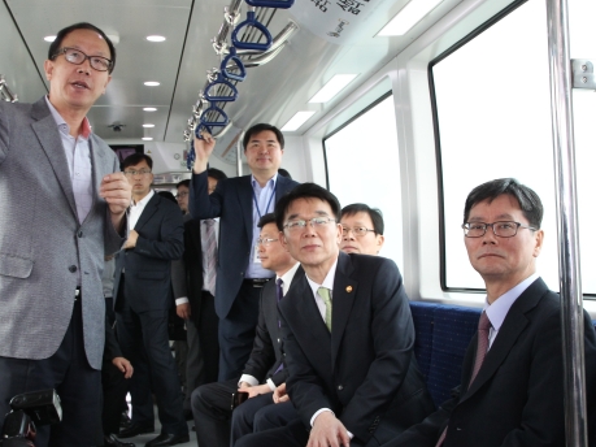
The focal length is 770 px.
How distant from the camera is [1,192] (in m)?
2.50

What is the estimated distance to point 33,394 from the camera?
198 centimetres

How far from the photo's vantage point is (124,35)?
234 inches

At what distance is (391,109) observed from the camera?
233 inches

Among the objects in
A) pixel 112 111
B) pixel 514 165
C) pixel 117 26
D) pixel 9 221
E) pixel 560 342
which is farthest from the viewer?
pixel 112 111

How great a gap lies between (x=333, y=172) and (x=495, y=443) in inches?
219

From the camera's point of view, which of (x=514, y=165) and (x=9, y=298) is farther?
(x=514, y=165)

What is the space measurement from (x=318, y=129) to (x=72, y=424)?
5.19 meters

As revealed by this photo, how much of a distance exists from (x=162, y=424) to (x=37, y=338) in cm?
339

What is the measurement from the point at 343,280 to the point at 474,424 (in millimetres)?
1041

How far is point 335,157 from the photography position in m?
7.60

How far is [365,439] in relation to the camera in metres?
2.91

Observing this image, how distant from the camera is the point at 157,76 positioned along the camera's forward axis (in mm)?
7115

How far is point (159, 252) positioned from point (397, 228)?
1824 mm

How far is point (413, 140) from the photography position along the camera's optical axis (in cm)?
506

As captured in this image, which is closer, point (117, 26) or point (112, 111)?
point (117, 26)

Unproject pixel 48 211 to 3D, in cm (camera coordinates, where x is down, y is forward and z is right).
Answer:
(-4, 253, -83)

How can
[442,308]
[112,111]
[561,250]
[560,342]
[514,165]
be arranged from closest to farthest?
[561,250] → [560,342] → [442,308] → [514,165] → [112,111]

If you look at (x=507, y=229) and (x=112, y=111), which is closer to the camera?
(x=507, y=229)

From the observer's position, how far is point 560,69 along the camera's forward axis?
1.55 m

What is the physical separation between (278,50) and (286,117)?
2466 millimetres

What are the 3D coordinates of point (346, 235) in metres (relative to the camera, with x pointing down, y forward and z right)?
(0.07, 4.53, 0.28)

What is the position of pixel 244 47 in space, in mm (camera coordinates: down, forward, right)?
(-843, 3698, -256)
